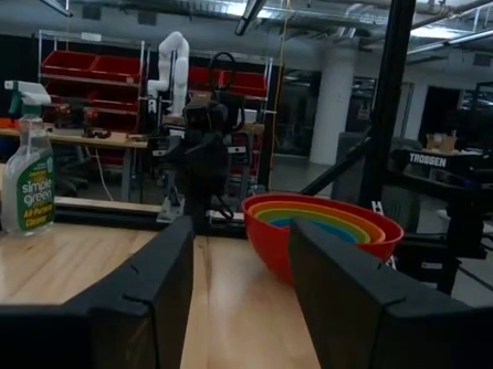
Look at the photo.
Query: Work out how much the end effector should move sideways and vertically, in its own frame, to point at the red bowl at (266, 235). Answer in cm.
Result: Move the gripper 6.2 centimeters to the right and 21.2 centimeters down.
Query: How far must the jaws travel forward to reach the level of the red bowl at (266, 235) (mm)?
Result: 369 millimeters.
